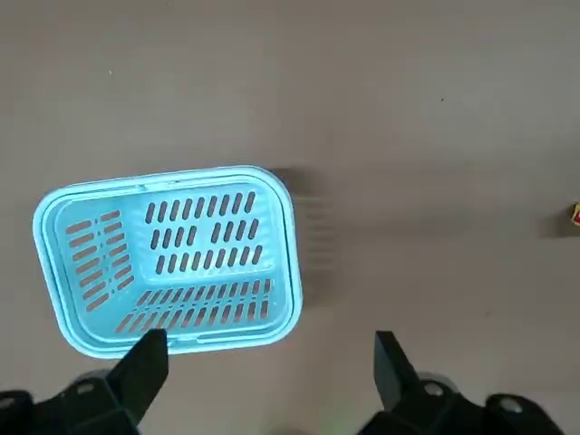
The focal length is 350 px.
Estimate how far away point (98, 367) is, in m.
0.676
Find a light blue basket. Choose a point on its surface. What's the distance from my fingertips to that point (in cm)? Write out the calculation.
Where the fingertips would meet: pixel (272, 336), depth ≈ 15.6 cm
Light blue basket: pixel (186, 253), depth ≈ 62.4 cm
Ahead = object depth - fingertip depth = 62.4 - 15.6 = 46.8 cm
Right of the fingertips ≈ -17.9 cm
Down from the fingertips ≈ 0.4 cm
Distance = √(ahead² + right² + down²) = √(46.8² + (-17.9)² + 0.4²) = 50.1 cm
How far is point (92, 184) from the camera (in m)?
0.422
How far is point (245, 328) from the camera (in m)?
0.476
